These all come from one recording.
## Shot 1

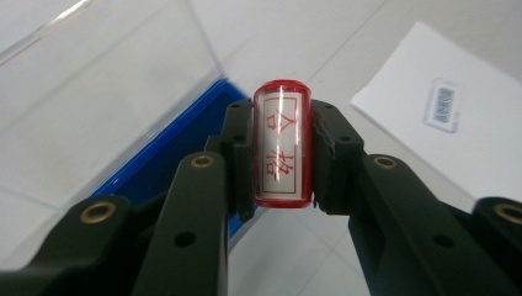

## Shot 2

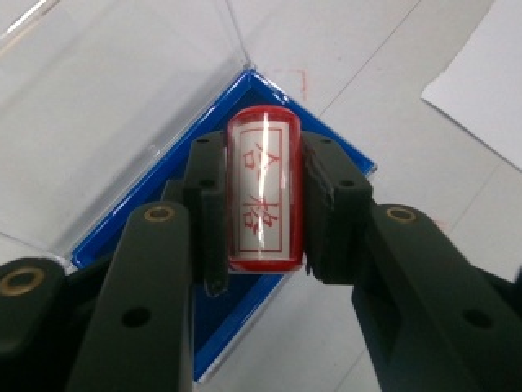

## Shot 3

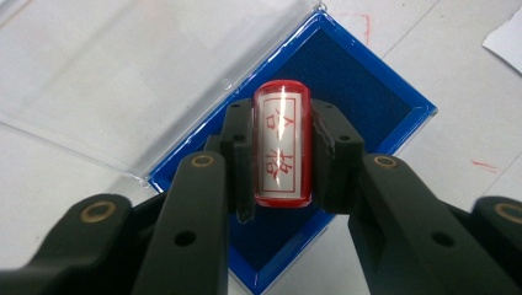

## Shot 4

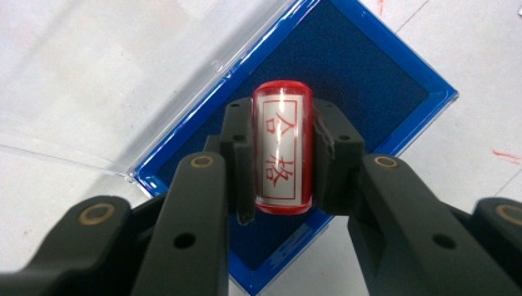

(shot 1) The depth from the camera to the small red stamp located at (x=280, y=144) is 9.9cm.
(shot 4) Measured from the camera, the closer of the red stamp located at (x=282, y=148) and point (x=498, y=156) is the red stamp located at (x=282, y=148).
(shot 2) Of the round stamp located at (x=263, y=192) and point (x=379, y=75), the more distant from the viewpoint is point (x=379, y=75).
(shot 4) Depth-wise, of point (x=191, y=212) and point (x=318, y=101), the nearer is point (x=191, y=212).
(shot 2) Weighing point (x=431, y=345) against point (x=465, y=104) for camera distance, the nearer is point (x=431, y=345).
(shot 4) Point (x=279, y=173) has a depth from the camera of 9.9cm.
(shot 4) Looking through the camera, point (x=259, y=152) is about 10.2cm away.
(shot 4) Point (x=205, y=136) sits 13.0cm from the camera.
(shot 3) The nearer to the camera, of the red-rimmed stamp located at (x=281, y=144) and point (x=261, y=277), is the red-rimmed stamp located at (x=281, y=144).
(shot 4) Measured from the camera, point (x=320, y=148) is 9.4cm away.
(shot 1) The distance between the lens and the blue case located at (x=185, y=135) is 18.4cm.
